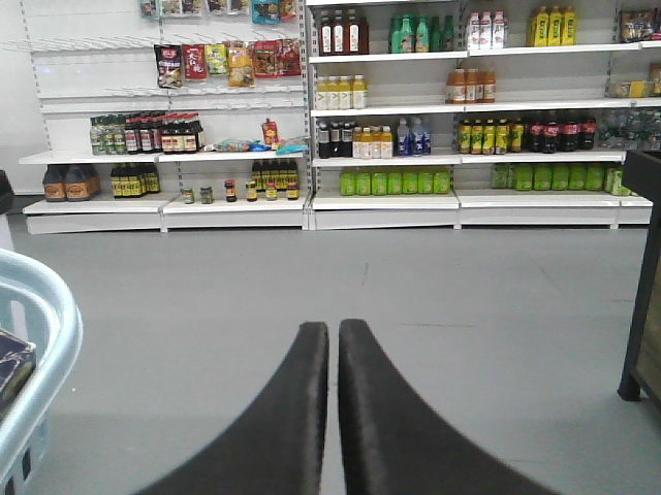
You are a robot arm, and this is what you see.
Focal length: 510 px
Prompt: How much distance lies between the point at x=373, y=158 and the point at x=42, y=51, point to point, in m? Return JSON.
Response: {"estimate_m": 2.23}

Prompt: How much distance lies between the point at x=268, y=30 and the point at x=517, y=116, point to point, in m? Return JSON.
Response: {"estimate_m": 1.61}

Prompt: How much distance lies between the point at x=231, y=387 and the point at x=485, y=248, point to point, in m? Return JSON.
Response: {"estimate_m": 1.64}

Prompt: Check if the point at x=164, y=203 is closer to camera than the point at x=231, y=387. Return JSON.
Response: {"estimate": false}

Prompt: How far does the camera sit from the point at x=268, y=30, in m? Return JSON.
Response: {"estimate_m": 3.16}

